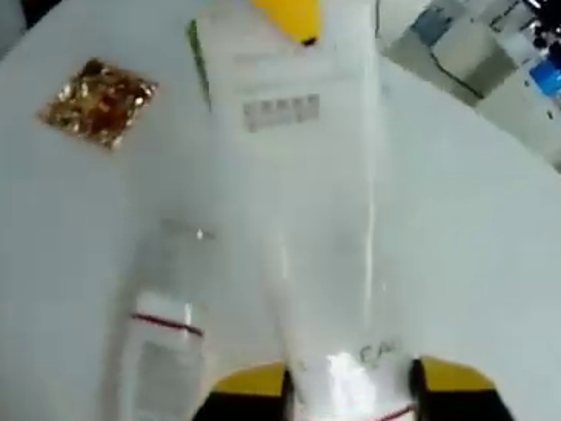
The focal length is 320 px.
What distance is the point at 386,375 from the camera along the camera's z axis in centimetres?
9.7

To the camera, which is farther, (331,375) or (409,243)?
(409,243)

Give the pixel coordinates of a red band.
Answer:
[168, 323]

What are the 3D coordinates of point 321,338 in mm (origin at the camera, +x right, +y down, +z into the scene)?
(13, 44, 104)

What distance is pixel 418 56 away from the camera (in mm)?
2809

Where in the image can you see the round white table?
(9, 274)

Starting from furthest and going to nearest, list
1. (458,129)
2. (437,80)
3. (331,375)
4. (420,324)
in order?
1. (437,80)
2. (458,129)
3. (420,324)
4. (331,375)

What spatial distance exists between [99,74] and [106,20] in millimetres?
85

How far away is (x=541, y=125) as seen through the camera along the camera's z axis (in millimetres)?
1778

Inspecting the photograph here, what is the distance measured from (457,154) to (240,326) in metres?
0.309

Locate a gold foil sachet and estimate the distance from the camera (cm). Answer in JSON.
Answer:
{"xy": [92, 103], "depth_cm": 16.7}

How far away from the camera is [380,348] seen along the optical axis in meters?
0.101

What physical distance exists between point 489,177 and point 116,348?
0.407m

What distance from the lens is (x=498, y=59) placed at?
2.547m

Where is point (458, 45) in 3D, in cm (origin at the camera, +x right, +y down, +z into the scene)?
(174.3, -175.9, 264.1)

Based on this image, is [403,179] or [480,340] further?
[403,179]

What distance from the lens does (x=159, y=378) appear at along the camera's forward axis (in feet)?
0.299

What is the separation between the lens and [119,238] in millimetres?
139

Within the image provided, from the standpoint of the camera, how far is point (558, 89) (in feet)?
6.009

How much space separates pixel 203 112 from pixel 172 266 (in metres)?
0.106
